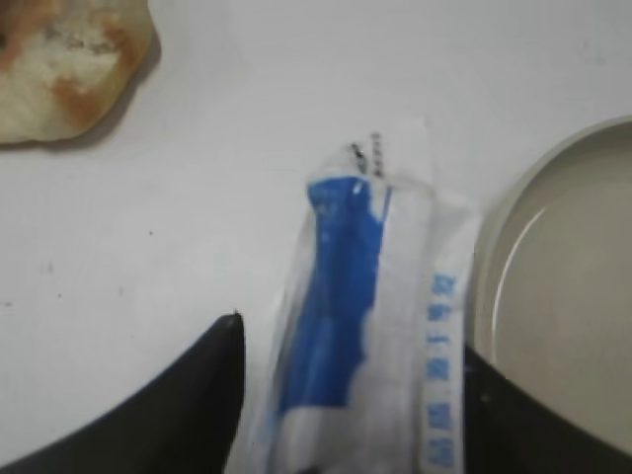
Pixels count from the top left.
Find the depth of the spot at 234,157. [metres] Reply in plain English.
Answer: 0.193 metres.
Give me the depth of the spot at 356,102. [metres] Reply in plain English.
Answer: Close to 0.207 metres.
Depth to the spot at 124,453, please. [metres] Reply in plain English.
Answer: The camera is 0.065 metres from the spot at 124,453.
